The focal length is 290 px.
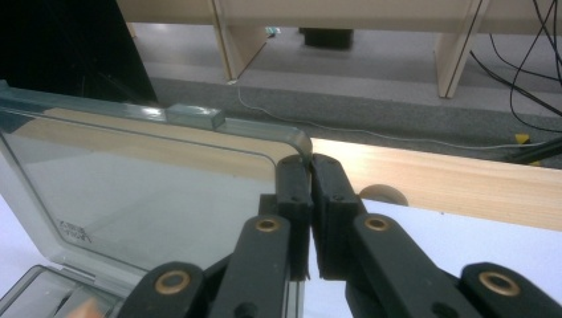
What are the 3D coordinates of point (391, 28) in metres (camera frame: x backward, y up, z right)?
(-1.328, 0.611, 0.519)

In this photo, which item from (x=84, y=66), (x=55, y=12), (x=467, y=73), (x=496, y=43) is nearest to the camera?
(x=55, y=12)

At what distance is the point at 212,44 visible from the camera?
2174 mm

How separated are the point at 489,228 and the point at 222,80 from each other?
5.668 ft

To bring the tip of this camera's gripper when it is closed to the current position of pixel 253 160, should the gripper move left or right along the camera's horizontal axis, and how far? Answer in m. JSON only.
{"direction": "left", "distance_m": 0.020}

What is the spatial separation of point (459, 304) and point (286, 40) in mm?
2248

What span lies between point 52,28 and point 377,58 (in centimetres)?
164.5

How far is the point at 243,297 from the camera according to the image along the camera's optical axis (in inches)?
1.95

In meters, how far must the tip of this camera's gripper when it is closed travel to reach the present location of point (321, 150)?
0.242

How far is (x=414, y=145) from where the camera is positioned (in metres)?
1.243

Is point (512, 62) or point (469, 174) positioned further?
point (512, 62)

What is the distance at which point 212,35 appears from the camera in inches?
90.34

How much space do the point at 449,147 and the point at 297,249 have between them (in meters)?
1.350

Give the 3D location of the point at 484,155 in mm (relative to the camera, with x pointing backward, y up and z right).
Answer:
(-1170, 18, 838)

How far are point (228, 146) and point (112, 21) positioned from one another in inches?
52.56

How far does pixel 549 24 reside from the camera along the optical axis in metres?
1.088

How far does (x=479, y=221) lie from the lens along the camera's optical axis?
241mm

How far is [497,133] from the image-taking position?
1235 millimetres

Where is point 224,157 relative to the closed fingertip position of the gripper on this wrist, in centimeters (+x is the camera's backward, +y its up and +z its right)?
(-1.5, 1.0, -3.3)

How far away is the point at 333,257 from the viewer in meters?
0.079

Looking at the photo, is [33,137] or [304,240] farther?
[33,137]

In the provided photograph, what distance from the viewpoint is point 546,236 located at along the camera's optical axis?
8.93 inches

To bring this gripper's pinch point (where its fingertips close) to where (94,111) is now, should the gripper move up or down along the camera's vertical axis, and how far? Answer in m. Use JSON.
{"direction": "up", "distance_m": 0.033}

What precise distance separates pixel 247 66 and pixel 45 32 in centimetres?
105.0

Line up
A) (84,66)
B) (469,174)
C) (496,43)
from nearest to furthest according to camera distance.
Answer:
(469,174) → (84,66) → (496,43)

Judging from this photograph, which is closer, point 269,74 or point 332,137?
point 332,137

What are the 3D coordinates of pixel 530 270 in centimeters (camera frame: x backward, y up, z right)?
(-21.1, -8.2, 18.5)
